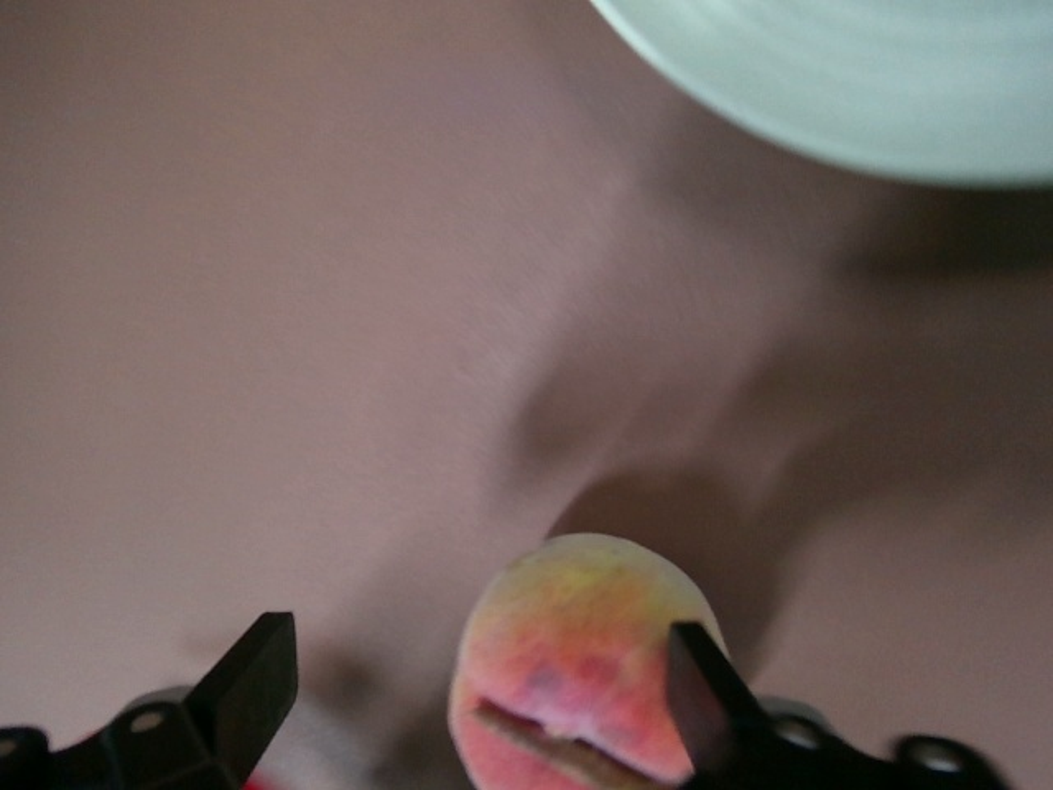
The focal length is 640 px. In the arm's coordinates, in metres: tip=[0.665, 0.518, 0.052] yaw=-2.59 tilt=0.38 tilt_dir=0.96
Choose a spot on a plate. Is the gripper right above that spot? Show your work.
Plate: at (900, 89)
Spot straight below the gripper: (488, 629)
Gap right in the picture ~ 0.085 m
Gap up in the picture ~ 0.129 m
Picture right, in the arm's axes = (cos(yaw), sin(yaw)) = (cos(-2.59), sin(-2.59)) = (-0.852, -0.524)
Picture up, in the arm's axes = (-sin(yaw), cos(yaw)) = (0.524, -0.852)
Move = gap right * picture right + gap up * picture up = 0.085 * (-0.852, -0.524) + 0.129 * (0.524, -0.852) = (-0.005, -0.154) m
Target = tip + move = (0.665, 0.518) + (-0.005, -0.154) = (0.660, 0.364) m
Distance to move = sqrt((-0.005)**2 + (-0.154)**2) = 0.154 m
Lined up (within 0.02 m)? 0.154 >= 0.02, so no
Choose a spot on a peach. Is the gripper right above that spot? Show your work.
Peach: at (556, 695)
Spot straight below the gripper: (488, 629)
Gap right in the picture ~ 0.022 m
Gap up in the picture ~ -0.006 m
Picture right, in the arm's axes = (cos(yaw), sin(yaw)) = (cos(-2.59), sin(-2.59)) = (-0.852, -0.524)
Picture up, in the arm's axes = (-sin(yaw), cos(yaw)) = (0.524, -0.852)
Move = gap right * picture right + gap up * picture up = 0.022 * (-0.852, -0.524) + (-0.006) * (0.524, -0.852) = (-0.022, -0.006) m
Target = tip + move = (0.665, 0.518) + (-0.022, -0.006) = (0.643, 0.512) m
Distance to move = sqrt((-0.022)**2 + (-0.006)**2) = 0.023 m
Lined up (within 0.02 m)? 0.023 >= 0.02, so no
